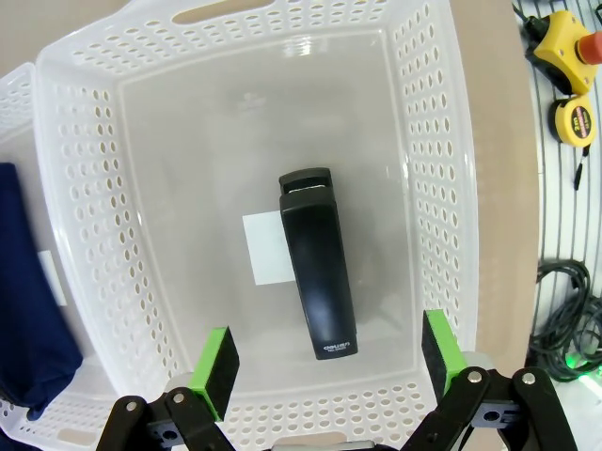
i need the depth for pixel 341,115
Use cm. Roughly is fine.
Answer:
21
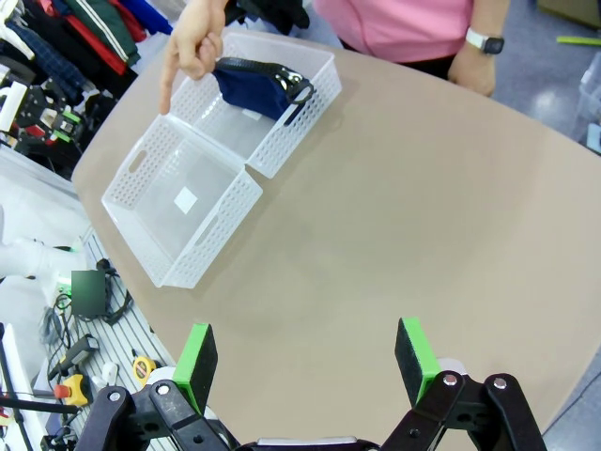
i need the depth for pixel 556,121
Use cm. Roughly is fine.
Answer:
117
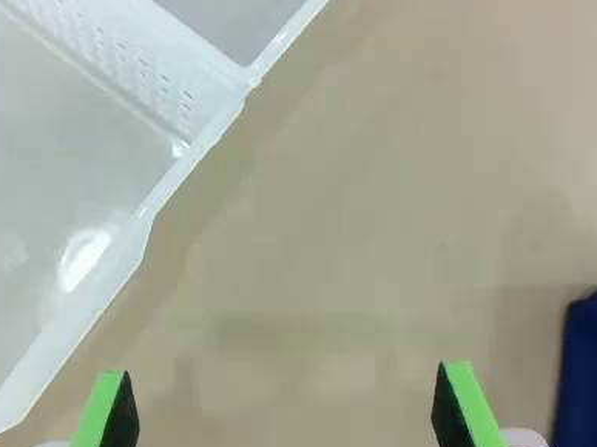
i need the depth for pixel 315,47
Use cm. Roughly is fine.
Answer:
29
